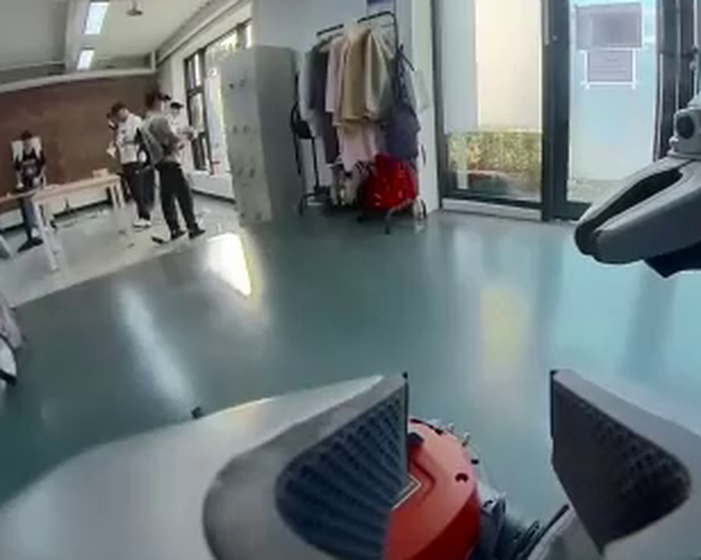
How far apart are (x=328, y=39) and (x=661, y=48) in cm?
219.5

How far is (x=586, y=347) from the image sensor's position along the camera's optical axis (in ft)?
3.264

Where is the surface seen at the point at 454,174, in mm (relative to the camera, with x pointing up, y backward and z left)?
(823, -2504, -777)

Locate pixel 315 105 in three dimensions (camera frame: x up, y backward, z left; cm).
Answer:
(121.1, -232.8, 31.0)

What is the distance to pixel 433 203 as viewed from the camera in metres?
2.567

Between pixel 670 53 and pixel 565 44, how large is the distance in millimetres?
647

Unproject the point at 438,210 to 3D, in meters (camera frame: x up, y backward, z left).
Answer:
(0.540, -2.602, -0.668)

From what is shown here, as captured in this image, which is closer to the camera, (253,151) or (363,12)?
(363,12)

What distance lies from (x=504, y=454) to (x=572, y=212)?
1775 mm

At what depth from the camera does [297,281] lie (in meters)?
1.835

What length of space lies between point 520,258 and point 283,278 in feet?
4.099

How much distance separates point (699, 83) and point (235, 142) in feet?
12.654

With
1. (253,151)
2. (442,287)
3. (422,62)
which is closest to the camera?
(442,287)

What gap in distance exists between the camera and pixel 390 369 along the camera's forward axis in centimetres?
114.0

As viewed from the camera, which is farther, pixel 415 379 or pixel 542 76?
pixel 542 76

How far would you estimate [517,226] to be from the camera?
2.057 m

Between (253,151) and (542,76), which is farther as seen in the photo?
(253,151)

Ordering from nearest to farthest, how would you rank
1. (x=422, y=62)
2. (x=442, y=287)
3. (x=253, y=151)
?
(x=442, y=287) → (x=422, y=62) → (x=253, y=151)

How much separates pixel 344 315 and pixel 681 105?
2.071 m

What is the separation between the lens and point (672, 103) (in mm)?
1122

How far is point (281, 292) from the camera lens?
1750 millimetres

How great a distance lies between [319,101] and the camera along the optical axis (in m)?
2.303

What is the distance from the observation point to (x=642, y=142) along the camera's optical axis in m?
1.364
